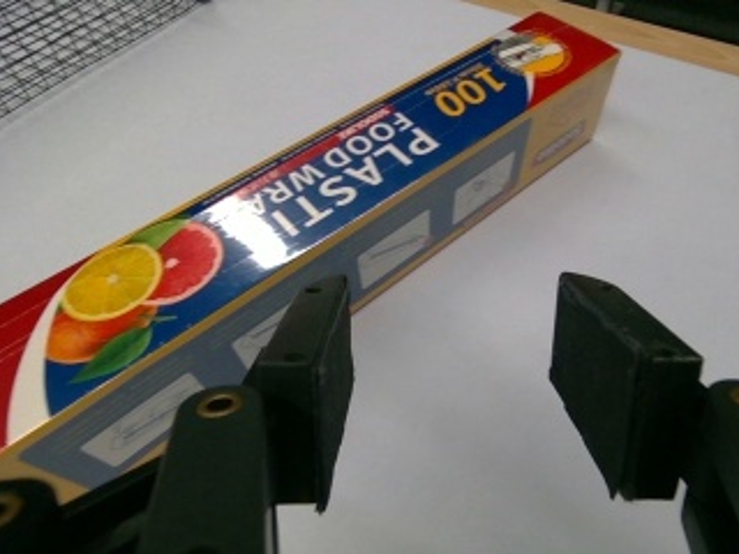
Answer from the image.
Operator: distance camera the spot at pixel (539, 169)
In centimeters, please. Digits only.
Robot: 25.6
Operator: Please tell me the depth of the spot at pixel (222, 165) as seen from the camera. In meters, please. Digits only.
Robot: 0.281
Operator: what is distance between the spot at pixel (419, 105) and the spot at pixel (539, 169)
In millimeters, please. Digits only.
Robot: 81
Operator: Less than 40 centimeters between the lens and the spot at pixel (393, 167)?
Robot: yes
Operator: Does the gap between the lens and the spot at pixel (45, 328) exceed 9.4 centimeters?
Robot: yes
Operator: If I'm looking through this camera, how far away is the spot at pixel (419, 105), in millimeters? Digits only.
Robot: 214
